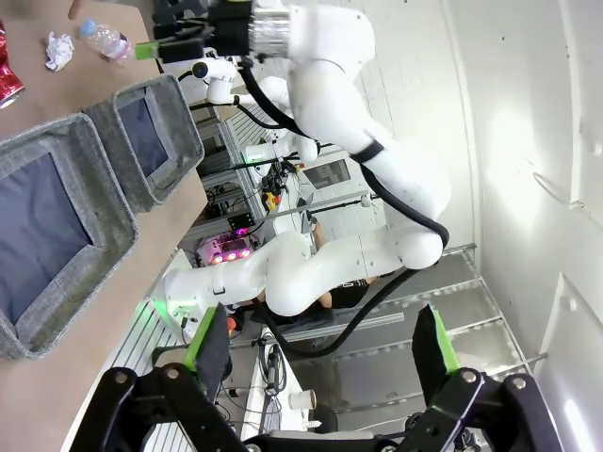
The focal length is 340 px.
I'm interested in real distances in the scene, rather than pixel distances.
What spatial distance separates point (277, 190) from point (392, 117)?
5.452 feet

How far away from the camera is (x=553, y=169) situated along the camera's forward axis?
187.6cm

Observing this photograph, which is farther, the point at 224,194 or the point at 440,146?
the point at 440,146

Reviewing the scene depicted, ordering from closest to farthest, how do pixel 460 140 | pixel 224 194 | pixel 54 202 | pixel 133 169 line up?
pixel 54 202
pixel 133 169
pixel 224 194
pixel 460 140

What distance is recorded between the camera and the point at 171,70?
4.791ft

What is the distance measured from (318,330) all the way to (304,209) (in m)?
0.979

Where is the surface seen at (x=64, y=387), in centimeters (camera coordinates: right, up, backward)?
(-32.8, -21.3, -34.9)

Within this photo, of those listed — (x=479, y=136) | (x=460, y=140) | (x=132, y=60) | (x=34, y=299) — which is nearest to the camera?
(x=34, y=299)

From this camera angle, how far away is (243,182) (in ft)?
6.177

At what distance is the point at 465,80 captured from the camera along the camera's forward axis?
2.863m

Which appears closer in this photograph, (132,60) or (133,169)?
(133,169)

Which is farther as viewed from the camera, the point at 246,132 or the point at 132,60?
the point at 246,132

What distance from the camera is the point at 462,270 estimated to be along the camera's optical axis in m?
3.792

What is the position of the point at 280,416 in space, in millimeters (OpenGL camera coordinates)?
(-92, -693, -1147)

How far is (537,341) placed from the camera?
97.35 inches

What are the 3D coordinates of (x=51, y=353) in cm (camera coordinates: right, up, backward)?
(-33.9, -16.4, -34.6)

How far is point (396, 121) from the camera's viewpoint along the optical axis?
3214 mm

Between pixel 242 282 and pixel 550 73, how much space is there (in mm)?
2170

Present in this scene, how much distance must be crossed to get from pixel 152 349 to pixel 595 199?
2262mm

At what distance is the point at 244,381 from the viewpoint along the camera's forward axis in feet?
3.453

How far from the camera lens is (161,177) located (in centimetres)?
71.6

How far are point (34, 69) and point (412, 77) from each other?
3228mm

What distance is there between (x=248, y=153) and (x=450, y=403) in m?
1.943
